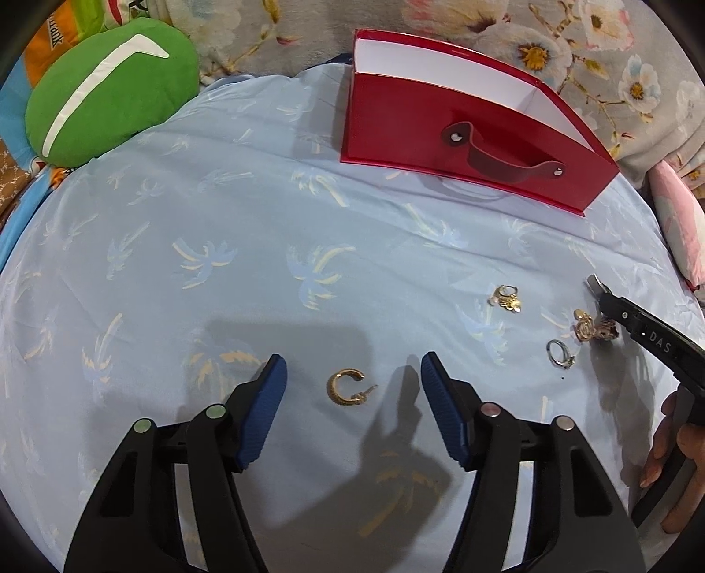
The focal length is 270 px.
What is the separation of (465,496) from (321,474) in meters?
0.07

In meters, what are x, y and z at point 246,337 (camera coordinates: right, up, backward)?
(-0.055, -0.026, -0.131)

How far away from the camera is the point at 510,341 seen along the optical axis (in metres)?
0.14

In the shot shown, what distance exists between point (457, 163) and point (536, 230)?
0.10 meters

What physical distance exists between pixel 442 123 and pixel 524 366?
198mm

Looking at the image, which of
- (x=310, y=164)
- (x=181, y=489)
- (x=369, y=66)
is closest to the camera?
(x=181, y=489)

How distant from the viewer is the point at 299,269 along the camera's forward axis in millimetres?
159

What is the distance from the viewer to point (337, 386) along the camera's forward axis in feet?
0.40

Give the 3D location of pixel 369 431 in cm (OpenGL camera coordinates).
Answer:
(0.8, -6.6, -11.1)

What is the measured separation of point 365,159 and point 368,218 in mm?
87

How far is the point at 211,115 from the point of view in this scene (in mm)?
284

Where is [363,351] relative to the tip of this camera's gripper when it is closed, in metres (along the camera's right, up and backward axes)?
(0.006, 0.002, -0.003)

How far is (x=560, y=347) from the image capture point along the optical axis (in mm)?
144

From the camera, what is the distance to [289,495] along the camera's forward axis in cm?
9.0

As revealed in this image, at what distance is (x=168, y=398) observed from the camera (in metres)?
0.11

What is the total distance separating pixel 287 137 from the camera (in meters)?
0.26

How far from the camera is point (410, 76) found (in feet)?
1.09

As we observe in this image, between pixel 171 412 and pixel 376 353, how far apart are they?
0.11 meters

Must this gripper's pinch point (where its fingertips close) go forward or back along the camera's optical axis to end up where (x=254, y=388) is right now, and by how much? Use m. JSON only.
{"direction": "back", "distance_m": 0.044}

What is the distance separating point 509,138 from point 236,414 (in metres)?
0.28

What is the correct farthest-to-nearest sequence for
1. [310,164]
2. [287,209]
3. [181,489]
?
[310,164] > [287,209] > [181,489]

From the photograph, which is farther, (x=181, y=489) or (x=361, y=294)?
(x=361, y=294)

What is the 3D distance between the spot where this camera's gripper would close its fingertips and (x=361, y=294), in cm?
3.8

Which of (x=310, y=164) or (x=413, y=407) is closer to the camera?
(x=413, y=407)

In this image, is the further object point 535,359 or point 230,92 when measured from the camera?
point 230,92

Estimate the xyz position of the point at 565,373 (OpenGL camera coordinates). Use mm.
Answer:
(142, -58, -132)

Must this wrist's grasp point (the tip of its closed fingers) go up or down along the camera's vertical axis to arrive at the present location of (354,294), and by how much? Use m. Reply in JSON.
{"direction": "up", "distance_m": 0.030}
